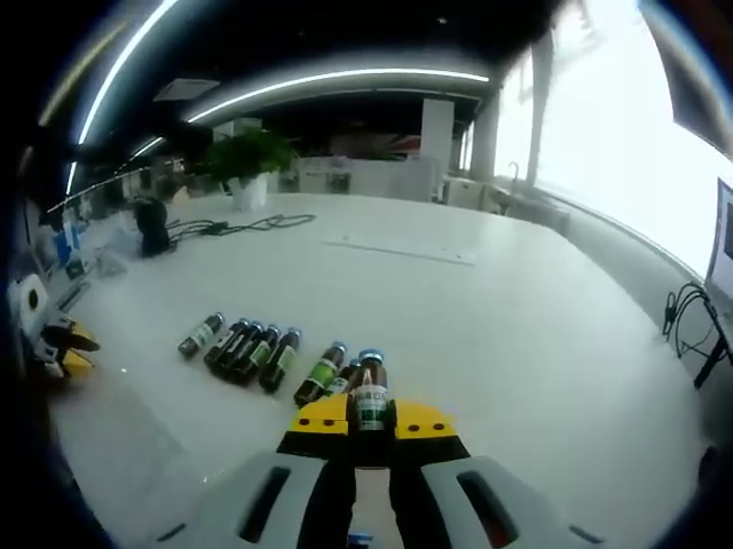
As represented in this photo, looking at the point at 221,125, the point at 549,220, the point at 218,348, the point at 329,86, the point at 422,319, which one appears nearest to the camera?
the point at 218,348

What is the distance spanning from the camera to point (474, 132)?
4314mm

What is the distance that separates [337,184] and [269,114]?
2.735 meters

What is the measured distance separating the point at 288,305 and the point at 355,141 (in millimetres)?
5058

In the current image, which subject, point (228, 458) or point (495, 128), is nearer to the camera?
point (228, 458)

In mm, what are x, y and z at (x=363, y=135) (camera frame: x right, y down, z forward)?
(-300, -3016, 4343)

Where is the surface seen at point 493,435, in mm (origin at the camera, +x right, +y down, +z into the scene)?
(89, 120, 145)

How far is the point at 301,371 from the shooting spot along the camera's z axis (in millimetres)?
199

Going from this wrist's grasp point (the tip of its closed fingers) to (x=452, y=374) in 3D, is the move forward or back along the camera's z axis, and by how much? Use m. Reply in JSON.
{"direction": "forward", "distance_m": 0.076}

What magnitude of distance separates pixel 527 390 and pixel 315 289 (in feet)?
0.930

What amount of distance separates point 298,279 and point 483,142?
4.994 metres

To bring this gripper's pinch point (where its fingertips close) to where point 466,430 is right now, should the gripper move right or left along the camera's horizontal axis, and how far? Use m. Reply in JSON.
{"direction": "right", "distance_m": 0.057}

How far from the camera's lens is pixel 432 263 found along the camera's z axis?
422mm

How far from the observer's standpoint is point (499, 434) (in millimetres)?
145

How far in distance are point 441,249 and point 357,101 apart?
5.093 metres

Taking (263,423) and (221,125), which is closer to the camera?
(263,423)

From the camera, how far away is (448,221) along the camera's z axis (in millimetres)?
722

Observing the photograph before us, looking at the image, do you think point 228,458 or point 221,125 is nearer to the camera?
point 228,458

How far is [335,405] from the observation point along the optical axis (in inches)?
3.72

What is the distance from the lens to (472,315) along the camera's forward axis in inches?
11.41

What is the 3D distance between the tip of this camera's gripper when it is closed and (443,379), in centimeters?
9.3

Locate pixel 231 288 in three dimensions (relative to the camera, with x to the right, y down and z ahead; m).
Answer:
(-0.216, 0.011, 0.310)

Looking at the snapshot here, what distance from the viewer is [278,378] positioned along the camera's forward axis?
17.8 centimetres

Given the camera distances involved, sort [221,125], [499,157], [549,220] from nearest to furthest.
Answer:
[549,220] < [499,157] < [221,125]

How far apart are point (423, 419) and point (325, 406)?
4.1cm

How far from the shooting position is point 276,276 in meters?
0.352

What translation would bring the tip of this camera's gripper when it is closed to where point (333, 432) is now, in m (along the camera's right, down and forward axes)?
(-0.027, 0.000, -0.054)
